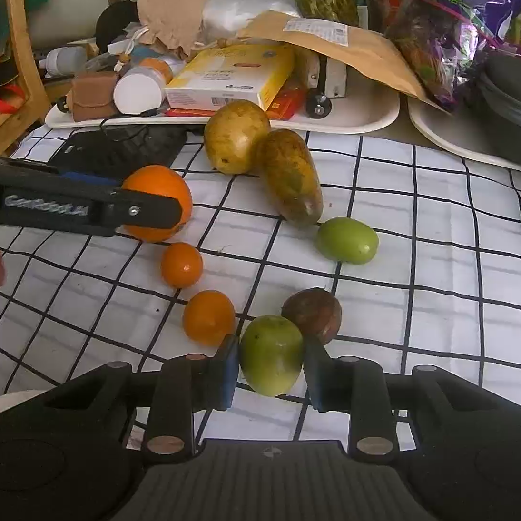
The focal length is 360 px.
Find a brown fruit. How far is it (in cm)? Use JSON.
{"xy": [314, 309], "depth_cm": 17.9}
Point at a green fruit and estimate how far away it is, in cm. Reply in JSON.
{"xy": [271, 341], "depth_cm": 13.2}
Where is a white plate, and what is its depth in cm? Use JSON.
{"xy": [369, 107], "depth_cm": 31.1}
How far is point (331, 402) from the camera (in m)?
0.10
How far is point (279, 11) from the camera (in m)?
0.34
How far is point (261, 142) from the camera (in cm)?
23.8
